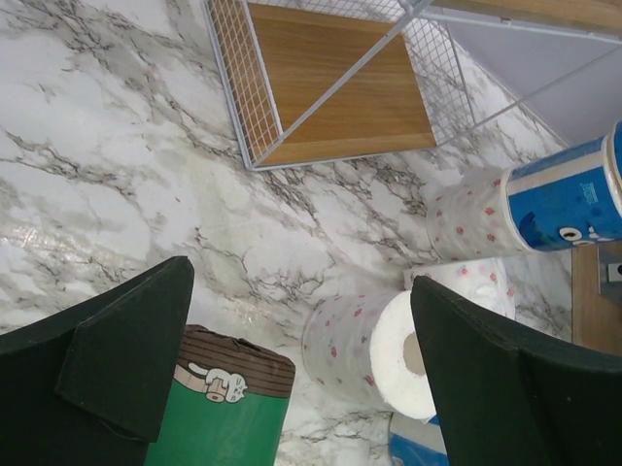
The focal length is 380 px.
1. If the green roll @ <228, 408> and the speckled roll @ <374, 349> were packed in a box in reverse order from how the photo shows them, which side would the green roll @ <228, 408> be on, left or right?
right
2. Scanning the image column by column from left to right, which do you reach first, the green roll @ <228, 408> or the speckled roll @ <374, 349>?
the green roll
